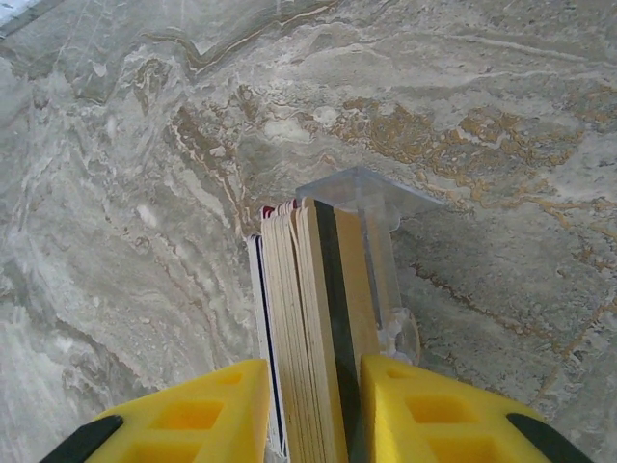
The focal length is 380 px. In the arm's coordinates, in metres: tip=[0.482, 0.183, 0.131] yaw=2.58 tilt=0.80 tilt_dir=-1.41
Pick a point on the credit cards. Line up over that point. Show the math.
Credit cards: pixel (308, 318)
Where the gripper would land: (314, 374)
Error right in the image: about 0.000 m
Error up in the image: about 0.014 m
Image right, in the arm's axes = (cos(yaw), sin(yaw)) = (cos(2.58), sin(2.58)) = (-0.846, 0.533)
Image up, in the arm's axes = (-sin(yaw), cos(yaw)) = (-0.533, -0.846)
Move = error right * image right + error up * image up = 0.000 * (-0.846, 0.533) + 0.014 * (-0.533, -0.846) = (-0.007, -0.012) m
Goal = tip + move = (0.482, 0.183) + (-0.007, -0.012) = (0.475, 0.171) m
Distance to move = sqrt((-0.007)^2 + (-0.012)^2) = 0.014 m
Lined up before the move (within 0.02 m)? 0.014 < 0.02, so yes
